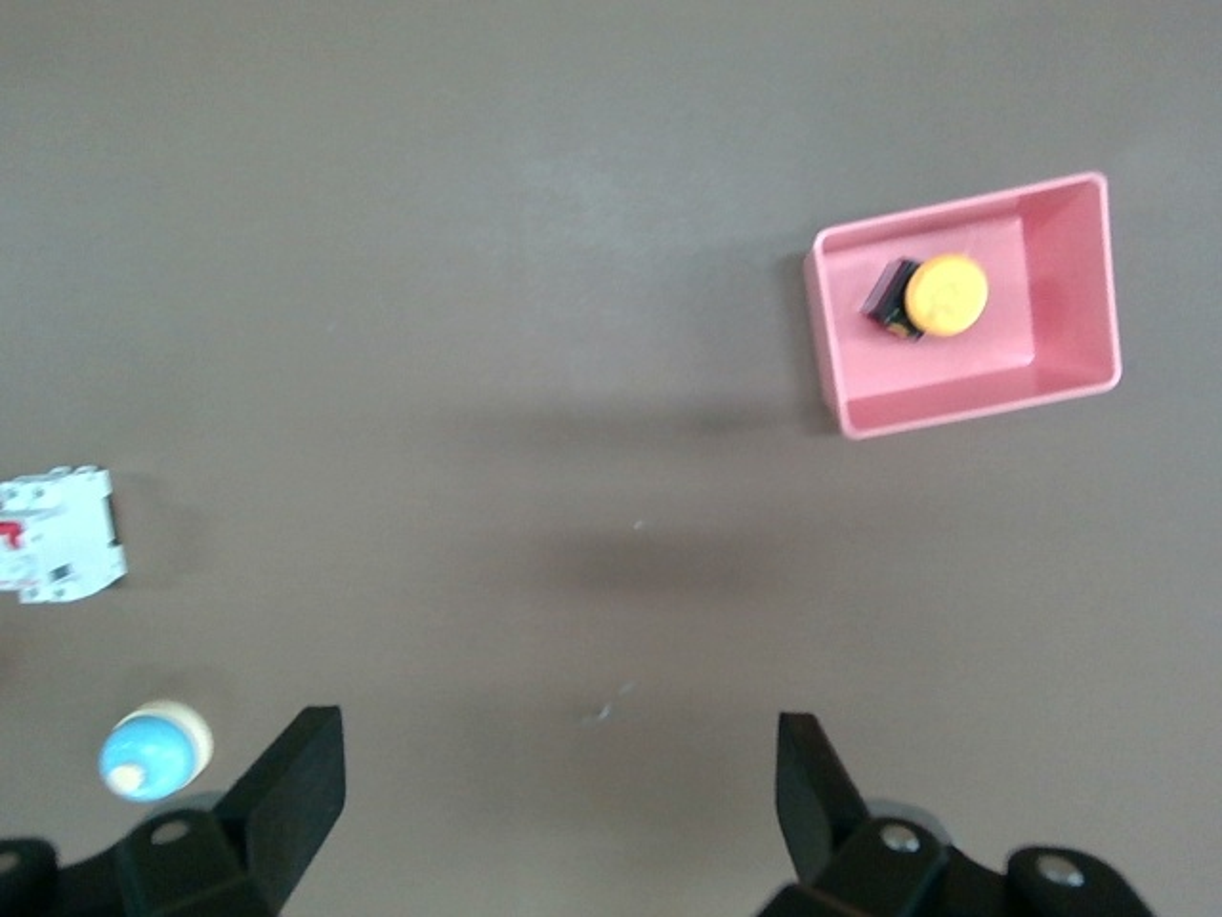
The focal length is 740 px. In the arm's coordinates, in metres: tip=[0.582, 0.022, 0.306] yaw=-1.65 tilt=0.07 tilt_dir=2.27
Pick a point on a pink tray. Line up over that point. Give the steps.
Pink tray: at (1041, 344)
Spot straight below the gripper: (619, 473)
Offset right in the picture: about 0.253 m
Offset up in the picture: about 0.079 m
Picture right, in the arm's axes = (cos(yaw), sin(yaw)) = (cos(-1.65), sin(-1.65)) = (-0.079, -0.997)
Picture up, in the arm's axes = (-sin(yaw), cos(yaw)) = (0.997, -0.079)
Move = offset right * picture right + offset up * picture up = 0.253 * (-0.079, -0.997) + 0.079 * (0.997, -0.079) = (0.059, -0.258) m
Target = tip + move = (0.582, 0.022) + (0.059, -0.258) = (0.641, -0.236) m
Distance to move = sqrt(0.059^2 + (-0.258)^2) = 0.265 m
Lined up already (within 0.02 m)? 0.265 >= 0.02, so no
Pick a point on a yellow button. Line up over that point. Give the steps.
Yellow button: at (948, 287)
Spot straight below the gripper: (619, 473)
Offset right in the picture: about 0.166 m
Offset up in the picture: about 0.108 m
Picture right, in the arm's axes = (cos(yaw), sin(yaw)) = (cos(-1.65), sin(-1.65)) = (-0.079, -0.997)
Picture up, in the arm's axes = (-sin(yaw), cos(yaw)) = (0.997, -0.079)
Move = offset right * picture right + offset up * picture up = 0.166 * (-0.079, -0.997) + 0.108 * (0.997, -0.079) = (0.095, -0.174) m
Target = tip + move = (0.582, 0.022) + (0.095, -0.174) = (0.677, -0.152) m
Distance to move = sqrt(0.095^2 + (-0.174)^2) = 0.198 m
Lined up already (within 0.02 m)? 0.198 >= 0.02, so no
